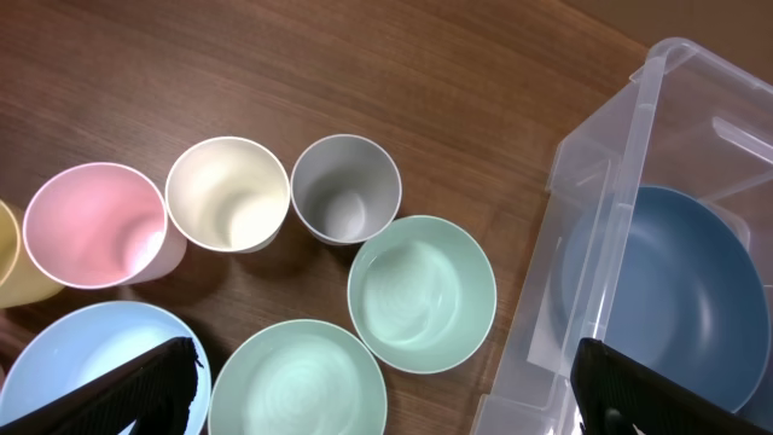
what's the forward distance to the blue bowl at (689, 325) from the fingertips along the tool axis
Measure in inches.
Roughly 8.5 inches.

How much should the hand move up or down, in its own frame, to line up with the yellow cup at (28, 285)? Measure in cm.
Down by 6.9 centimeters.

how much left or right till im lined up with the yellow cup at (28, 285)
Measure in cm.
Left by 21.9 centimeters.

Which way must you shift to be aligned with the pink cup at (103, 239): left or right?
Left.

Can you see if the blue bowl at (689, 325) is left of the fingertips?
No.

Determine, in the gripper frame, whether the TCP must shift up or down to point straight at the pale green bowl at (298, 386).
Down.

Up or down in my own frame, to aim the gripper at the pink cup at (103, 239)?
Down.

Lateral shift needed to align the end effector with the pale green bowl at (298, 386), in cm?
Left by 6.9 centimeters.

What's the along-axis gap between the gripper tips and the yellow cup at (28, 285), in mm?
Roughly 124 millimeters.

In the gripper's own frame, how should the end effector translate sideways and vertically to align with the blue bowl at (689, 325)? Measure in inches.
Right by 11.4 inches and down by 7.2 inches.

